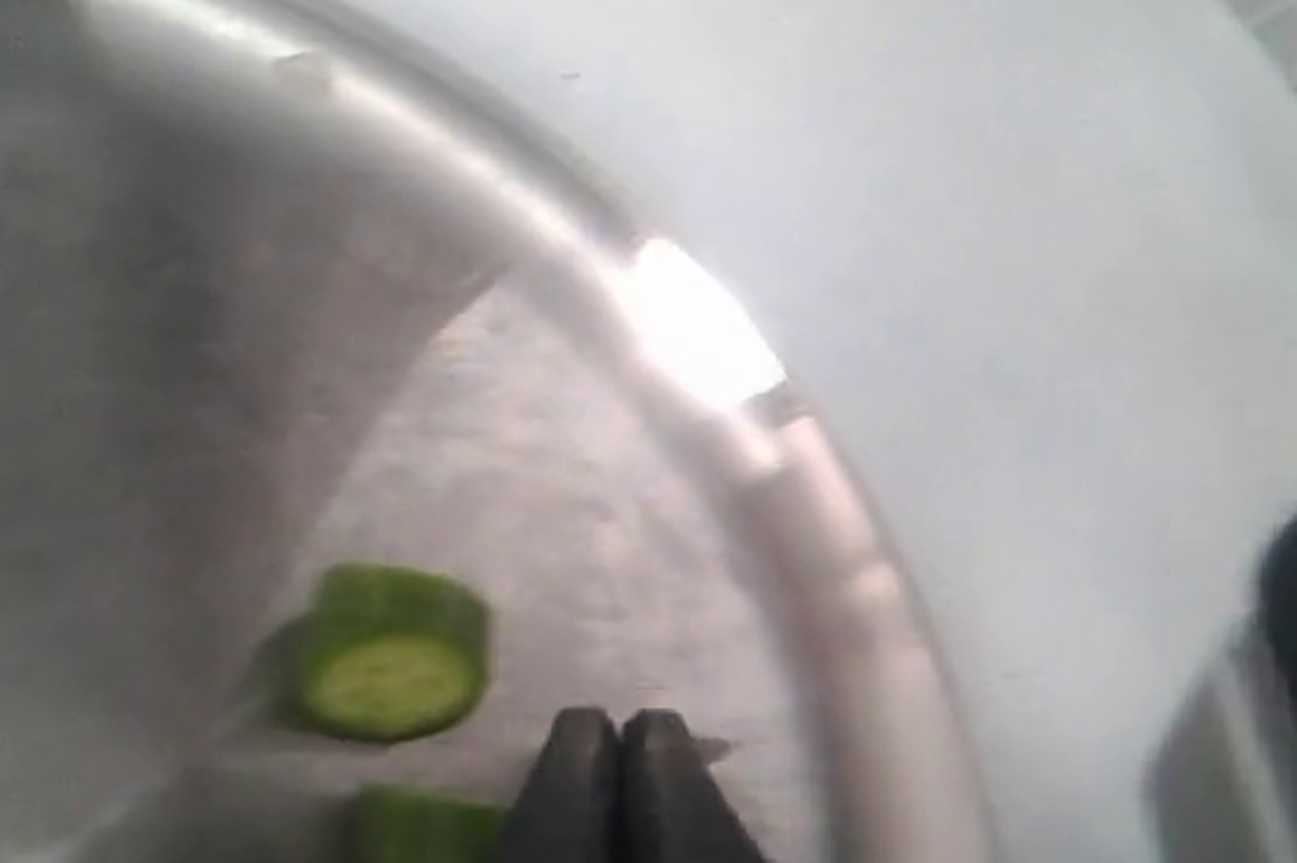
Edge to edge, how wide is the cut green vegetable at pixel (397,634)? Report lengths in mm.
24 mm.
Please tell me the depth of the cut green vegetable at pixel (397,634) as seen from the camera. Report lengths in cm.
14.9 cm.
